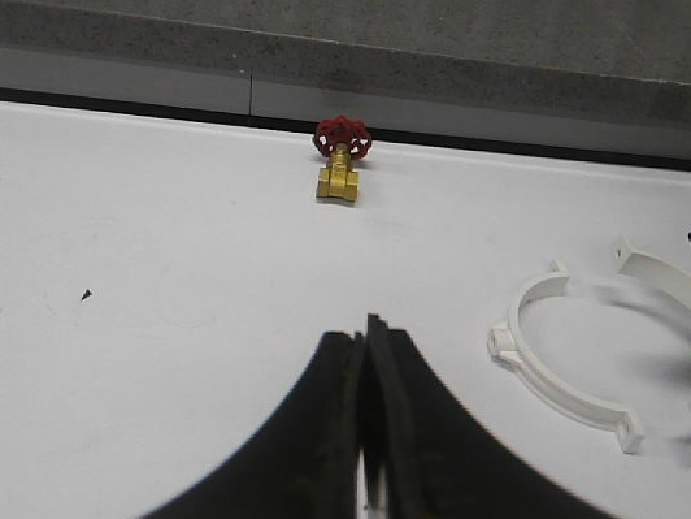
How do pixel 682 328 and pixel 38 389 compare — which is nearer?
pixel 38 389

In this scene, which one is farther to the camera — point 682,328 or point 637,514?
point 682,328

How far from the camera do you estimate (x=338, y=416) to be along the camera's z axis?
8.7 centimetres

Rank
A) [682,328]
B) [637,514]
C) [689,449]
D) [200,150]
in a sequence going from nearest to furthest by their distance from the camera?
1. [637,514]
2. [689,449]
3. [682,328]
4. [200,150]

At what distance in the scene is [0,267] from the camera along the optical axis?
439 millimetres

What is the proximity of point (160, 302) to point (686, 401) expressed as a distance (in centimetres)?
35.2

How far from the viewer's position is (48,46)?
55.1 centimetres

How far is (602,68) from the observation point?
56.2 centimetres

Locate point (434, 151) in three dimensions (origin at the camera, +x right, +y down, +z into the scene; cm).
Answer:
(8.6, -10.4, 61.0)

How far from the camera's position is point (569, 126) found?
0.603 metres

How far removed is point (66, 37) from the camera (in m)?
0.543

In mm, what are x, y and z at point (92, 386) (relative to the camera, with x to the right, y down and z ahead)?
(-146, 73, 379)

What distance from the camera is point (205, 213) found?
0.505 meters

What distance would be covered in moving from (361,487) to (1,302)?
34.5 centimetres

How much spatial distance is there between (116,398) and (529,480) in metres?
0.345

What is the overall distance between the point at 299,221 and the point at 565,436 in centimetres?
24.9

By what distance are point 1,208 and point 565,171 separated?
1.597 ft

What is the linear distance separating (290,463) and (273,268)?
39.7cm

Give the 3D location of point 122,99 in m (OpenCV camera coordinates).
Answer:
(-0.206, -0.148, 0.591)

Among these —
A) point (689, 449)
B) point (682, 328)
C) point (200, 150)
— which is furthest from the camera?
point (200, 150)

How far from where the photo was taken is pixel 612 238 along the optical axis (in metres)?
0.539

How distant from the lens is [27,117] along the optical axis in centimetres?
57.1
